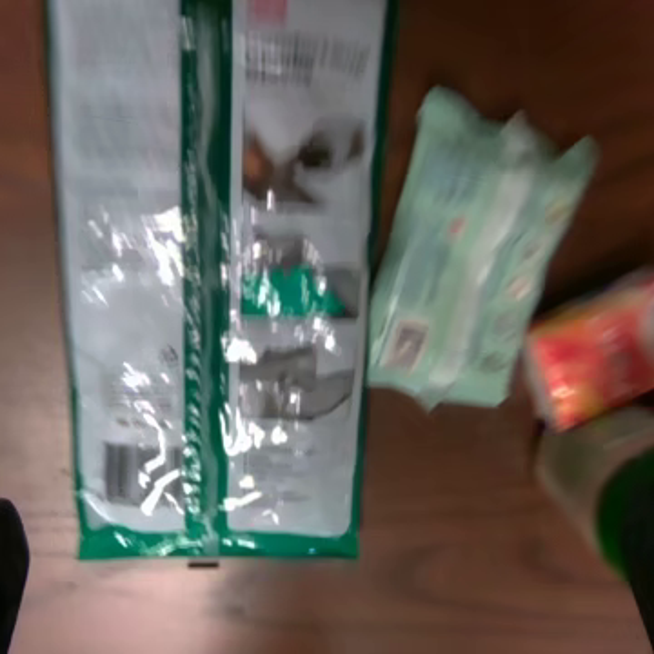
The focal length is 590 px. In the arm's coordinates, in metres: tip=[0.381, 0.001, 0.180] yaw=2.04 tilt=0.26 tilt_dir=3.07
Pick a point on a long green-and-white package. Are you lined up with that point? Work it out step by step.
Long green-and-white package: at (217, 93)
Where the gripper would land: (256, 328)
Error right in the picture ≈ -0.014 m
Error up in the picture ≈ 0.094 m
Picture right, in the arm's axes = (cos(yaw), sin(yaw)) = (cos(2.04), sin(2.04)) = (-0.452, 0.892)
Picture up, in the arm's axes = (-sin(yaw), cos(yaw)) = (-0.892, -0.452)
Move = error right × picture right + error up × picture up = -0.014 × (-0.452, 0.892) + 0.094 × (-0.892, -0.452) = (-0.078, -0.055) m
Goal = tip + move = (0.381, 0.001) + (-0.078, -0.055) = (0.303, -0.054) m
Distance to move = √((-0.078)² + (-0.055)²) = 0.095 m
Lined up (within 0.02 m)? 0.095 ≥ 0.02, so no
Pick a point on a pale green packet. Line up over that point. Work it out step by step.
Pale green packet: at (491, 193)
Where the gripper would land: (256, 328)
Error right in the picture ≈ 0.099 m
Error up in the picture ≈ 0.058 m
Picture right, in the arm's axes = (cos(yaw), sin(yaw)) = (cos(2.04), sin(2.04)) = (-0.452, 0.892)
Picture up, in the arm's axes = (-sin(yaw), cos(yaw)) = (-0.892, -0.452)
Move = error right × picture right + error up × picture up = 0.099 × (-0.452, 0.892) + 0.058 × (-0.892, -0.452) = (-0.096, 0.062) m
Goal = tip + move = (0.381, 0.001) + (-0.096, 0.062) = (0.285, 0.063) m
Distance to move = √((-0.096)² + 0.062²) = 0.114 m
Lined up already (within 0.02 m)? 0.114 ≥ 0.02, so no
